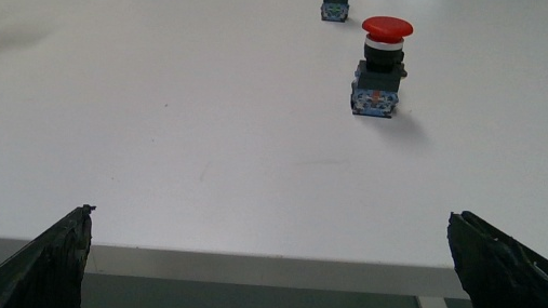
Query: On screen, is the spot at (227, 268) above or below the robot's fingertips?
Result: Below.
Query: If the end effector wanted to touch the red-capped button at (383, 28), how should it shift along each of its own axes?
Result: 10.8cm to the right, then 3.0cm down, then 24.3cm forward.
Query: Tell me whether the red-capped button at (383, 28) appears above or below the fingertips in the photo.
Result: Above.
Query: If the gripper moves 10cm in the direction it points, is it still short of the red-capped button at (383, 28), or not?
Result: Yes
